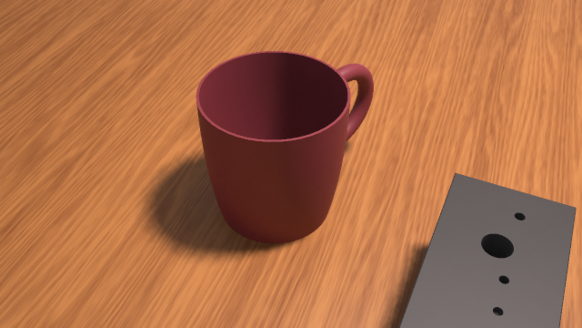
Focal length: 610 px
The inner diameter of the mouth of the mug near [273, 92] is 3 inches.
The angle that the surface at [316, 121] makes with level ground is 86 deg.
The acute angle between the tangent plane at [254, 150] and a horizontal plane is 90 deg.
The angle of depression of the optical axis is 42 deg.
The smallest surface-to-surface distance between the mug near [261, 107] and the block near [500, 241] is 2 inches.
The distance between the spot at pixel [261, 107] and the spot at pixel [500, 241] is 6 inches.
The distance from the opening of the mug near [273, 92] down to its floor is 3 inches.
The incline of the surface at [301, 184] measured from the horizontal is 88 deg.
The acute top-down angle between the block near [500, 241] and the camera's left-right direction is 66 deg.
